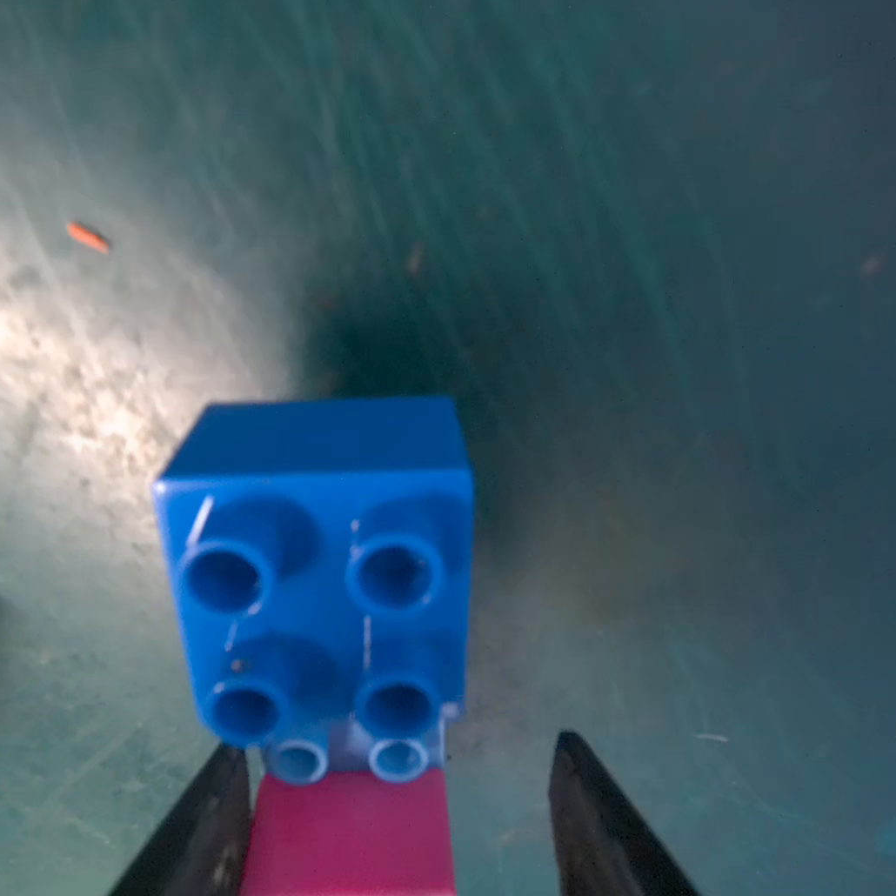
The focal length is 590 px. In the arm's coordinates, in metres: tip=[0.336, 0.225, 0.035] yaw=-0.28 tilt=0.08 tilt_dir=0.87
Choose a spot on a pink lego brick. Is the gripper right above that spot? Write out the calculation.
Pink lego brick: at (349, 875)
Spot straight below the gripper: (412, 803)
Gap right in the image ≈ -0.010 m
Gap up in the image ≈ 0.003 m
Image right, in the arm's axes = (cos(yaw), sin(yaw)) = (cos(-0.28), sin(-0.28)) = (0.961, -0.276)
Image up, in the arm's axes = (-sin(yaw), cos(yaw)) = (0.276, 0.961)
Move = gap right * image right + gap up * image up = -0.010 * (0.961, -0.276) + 0.003 * (0.276, 0.961) = (-0.009, 0.006) m
Target = tip + move = (0.336, 0.225) + (-0.009, 0.006) = (0.327, 0.231) m
Length of the move = sqrt((-0.009)^2 + 0.006^2) = 0.011 m
Lined up (within 0.02 m)? 0.011 < 0.02, so yes
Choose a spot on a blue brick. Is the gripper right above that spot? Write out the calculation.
Blue brick: at (314, 502)
Spot straight below the gripper: (412, 803)
Gap right in the image ≈ -0.014 m
Gap up in the image ≈ 0.054 m
Image right, in the arm's axes = (cos(yaw), sin(yaw)) = (cos(-0.28), sin(-0.28)) = (0.961, -0.276)
Image up, in the arm's axes = (-sin(yaw), cos(yaw)) = (0.276, 0.961)
Move = gap right * image right + gap up * image up = -0.014 * (0.961, -0.276) + 0.054 * (0.276, 0.961) = (0.001, 0.056) m
Target = tip + move = (0.336, 0.225) + (0.001, 0.056) = (0.337, 0.281) m
Length of the move = sqrt(0.001^2 + 0.056^2) = 0.056 m
Lined up (within 0.02 m)? 0.056 >= 0.02, so no
